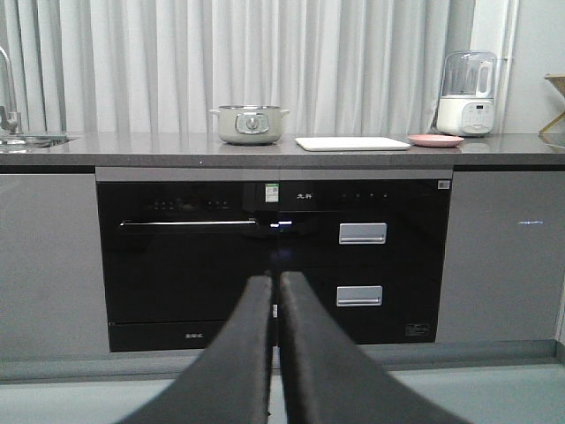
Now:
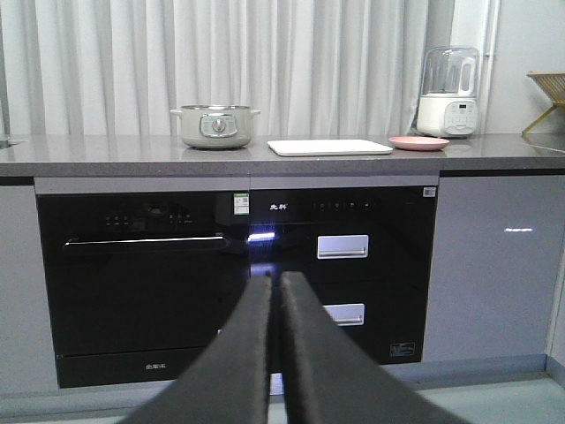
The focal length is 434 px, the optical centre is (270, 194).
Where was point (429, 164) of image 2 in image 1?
[443, 159]
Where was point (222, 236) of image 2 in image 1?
[255, 220]
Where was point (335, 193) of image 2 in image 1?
[356, 185]
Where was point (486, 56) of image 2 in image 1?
[505, 60]
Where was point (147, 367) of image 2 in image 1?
[187, 336]
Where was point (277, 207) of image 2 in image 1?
[304, 196]
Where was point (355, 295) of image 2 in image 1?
[373, 278]
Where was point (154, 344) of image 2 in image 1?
[193, 316]
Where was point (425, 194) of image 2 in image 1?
[439, 187]
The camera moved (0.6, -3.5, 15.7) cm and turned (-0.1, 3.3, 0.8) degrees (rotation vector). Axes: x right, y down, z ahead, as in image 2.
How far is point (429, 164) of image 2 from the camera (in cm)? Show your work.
Same point in image 1: (443, 159)
Lens distortion: small
Without the rotation = (443, 159) rotated by (0.1, -3.3, -0.8) degrees = (414, 157)
Parallax in x = 414 − 429 = -15 px
Pixels from centre = 414 − 270 = 144 px
Depth = (focal length × move right − pixels from centre × move ahead) ÷ parallax = (434 × 0.6 − 144 × 15.7) ÷ (-15) = (260.4 − 2260.8) ÷ (-15) = -2000.4 ÷ (-15) = 133.4 cm
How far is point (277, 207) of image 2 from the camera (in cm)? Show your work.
Same point in image 1: (304, 196)
Lens distortion: small
Without the rotation = (304, 196) rotated by (0.1, -3.3, -0.8) degrees = (279, 195)
Parallax in y = 195 − 207 = -12 px
Pixels from centre = 195 − 194 = 1 px
Depth = (focal length × move down − pixels from centre × move ahead) ÷ parallax = (434 × (-3.5) − 1 × 15.7) ÷ (-12) = (-1519 − 15.7) ÷ (-12) = -1534.7 ÷ (-12) = 127.9 cm
